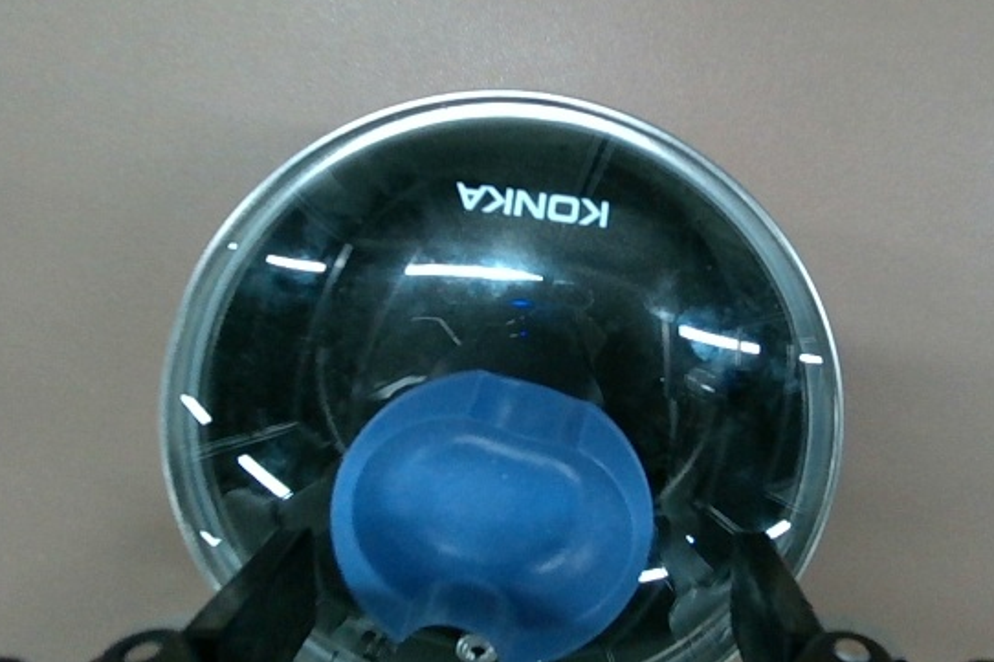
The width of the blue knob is 59mm.
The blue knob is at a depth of 127mm.
